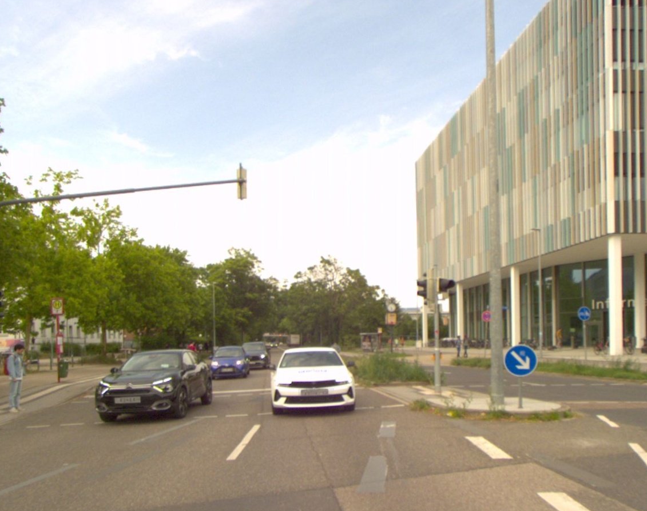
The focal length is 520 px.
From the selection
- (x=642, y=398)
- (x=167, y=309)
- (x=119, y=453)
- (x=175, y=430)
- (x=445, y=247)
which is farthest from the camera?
(x=445, y=247)

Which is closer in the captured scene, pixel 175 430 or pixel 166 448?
pixel 166 448

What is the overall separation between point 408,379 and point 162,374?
8.59 m

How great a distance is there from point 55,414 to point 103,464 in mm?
7733

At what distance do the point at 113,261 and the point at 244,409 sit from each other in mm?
27508

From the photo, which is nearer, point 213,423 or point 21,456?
point 21,456

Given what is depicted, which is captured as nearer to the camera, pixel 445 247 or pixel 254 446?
pixel 254 446

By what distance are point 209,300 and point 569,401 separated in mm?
58820

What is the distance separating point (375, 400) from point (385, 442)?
216 inches

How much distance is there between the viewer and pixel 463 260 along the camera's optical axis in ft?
202

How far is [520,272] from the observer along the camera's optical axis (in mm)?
57165

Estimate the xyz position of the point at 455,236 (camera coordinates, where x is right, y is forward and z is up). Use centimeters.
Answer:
(1578, 6382, 182)

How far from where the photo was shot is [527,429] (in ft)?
29.5

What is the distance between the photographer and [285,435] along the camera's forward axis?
878 centimetres

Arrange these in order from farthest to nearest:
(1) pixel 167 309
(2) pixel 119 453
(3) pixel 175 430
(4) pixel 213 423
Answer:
(1) pixel 167 309 → (4) pixel 213 423 → (3) pixel 175 430 → (2) pixel 119 453

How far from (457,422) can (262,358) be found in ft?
70.8

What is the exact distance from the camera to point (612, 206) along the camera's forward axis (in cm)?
3556

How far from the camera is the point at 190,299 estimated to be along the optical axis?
173 ft

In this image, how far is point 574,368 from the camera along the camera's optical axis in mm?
21901

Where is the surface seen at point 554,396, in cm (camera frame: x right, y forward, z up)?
(622, 1366, -383)

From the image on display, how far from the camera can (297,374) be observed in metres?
11.0

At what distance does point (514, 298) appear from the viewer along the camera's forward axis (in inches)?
1944

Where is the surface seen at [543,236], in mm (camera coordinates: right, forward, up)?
(18011, 43750, 1232)
